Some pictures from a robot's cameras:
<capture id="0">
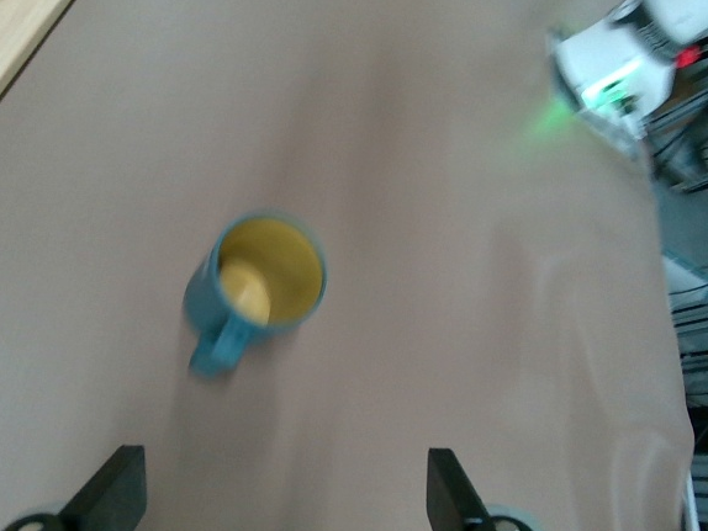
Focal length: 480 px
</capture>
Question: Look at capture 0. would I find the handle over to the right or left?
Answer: left

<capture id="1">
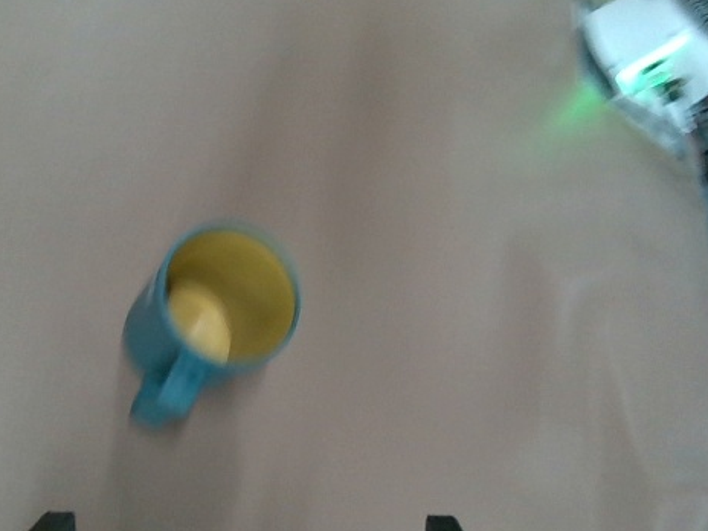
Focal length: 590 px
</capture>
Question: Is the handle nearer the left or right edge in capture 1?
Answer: left

